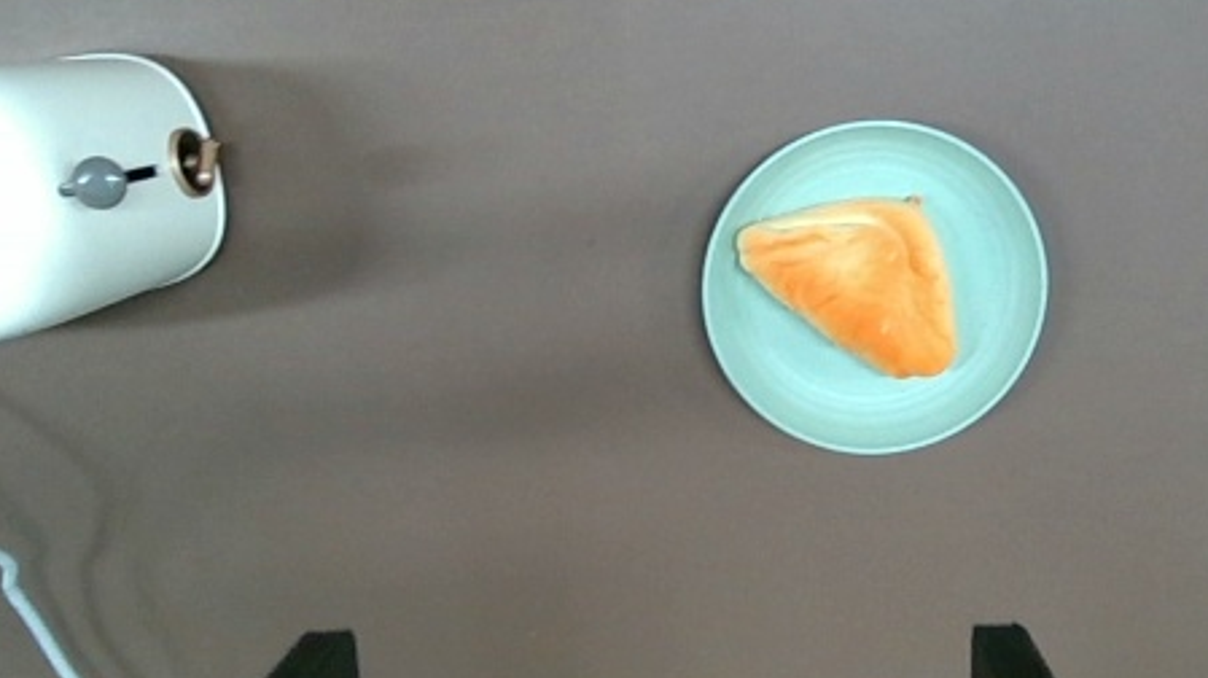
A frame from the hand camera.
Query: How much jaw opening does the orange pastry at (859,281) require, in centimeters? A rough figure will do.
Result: Looks like 10 cm.
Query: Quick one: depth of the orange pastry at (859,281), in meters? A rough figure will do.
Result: The orange pastry at (859,281) sits about 0.58 m away.
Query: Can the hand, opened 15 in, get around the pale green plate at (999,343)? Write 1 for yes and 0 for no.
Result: 1
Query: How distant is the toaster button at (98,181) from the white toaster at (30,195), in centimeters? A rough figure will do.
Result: approx 3 cm
